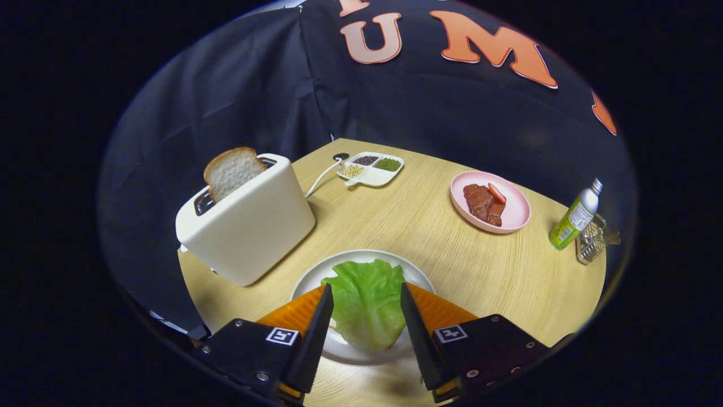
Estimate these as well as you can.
**How do the pink plate at pixel (x=513, y=219) and the green lettuce leaf at pixel (x=365, y=305) compare, which is closer to the camera?**
The green lettuce leaf

**Q: distance between the white plate at pixel (x=414, y=274) and pixel (x=356, y=321)? In mm, please.**
Approx. 109 millimetres

**The white plate at pixel (x=414, y=274) — depth? In mm, please.**
Approx. 241 millimetres

